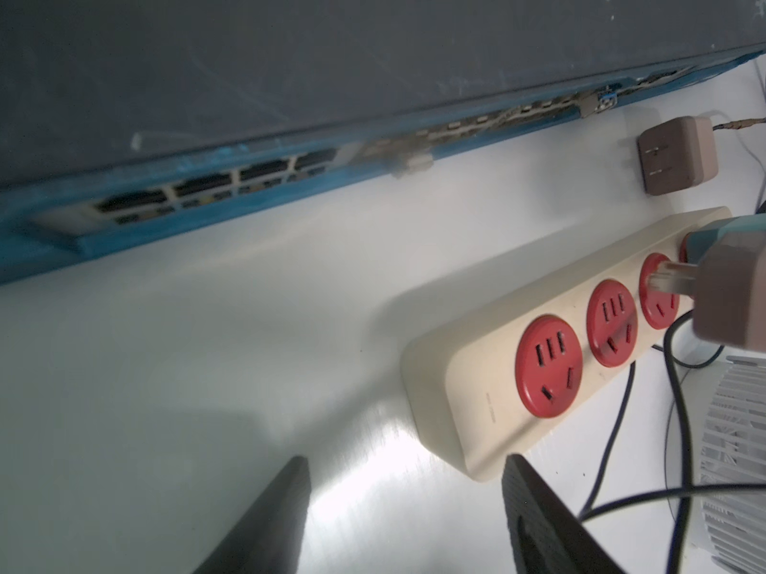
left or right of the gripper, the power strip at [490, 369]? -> right
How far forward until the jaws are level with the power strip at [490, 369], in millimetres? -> 25
